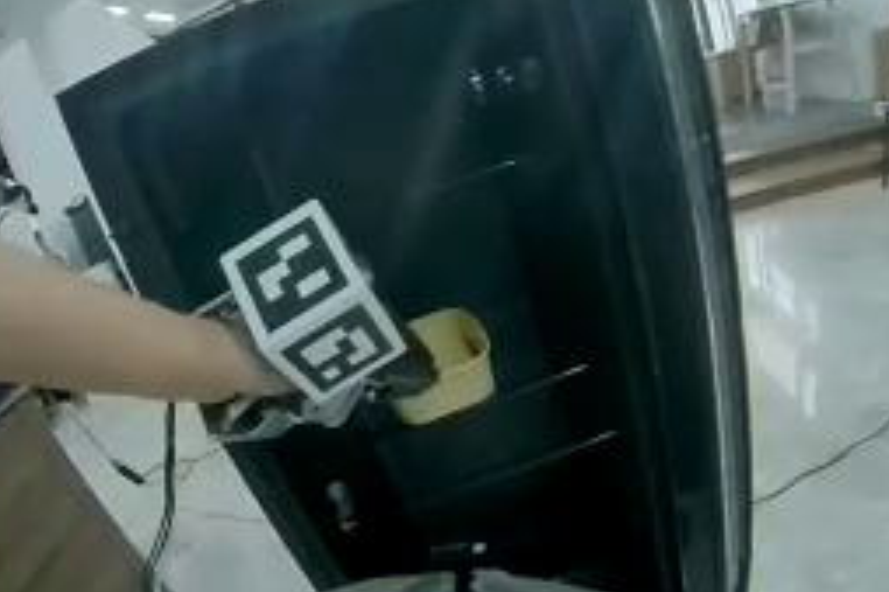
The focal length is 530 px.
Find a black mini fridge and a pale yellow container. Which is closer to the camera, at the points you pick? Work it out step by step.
Black mini fridge: pixel (495, 103), depth ~ 41.9 cm
Pale yellow container: pixel (453, 334), depth ~ 51.5 cm
Compare the depths: 41.9 < 51.5
Closer to the camera: black mini fridge
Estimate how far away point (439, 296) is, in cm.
51.4
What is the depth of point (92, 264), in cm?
364.4
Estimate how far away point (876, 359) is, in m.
1.319
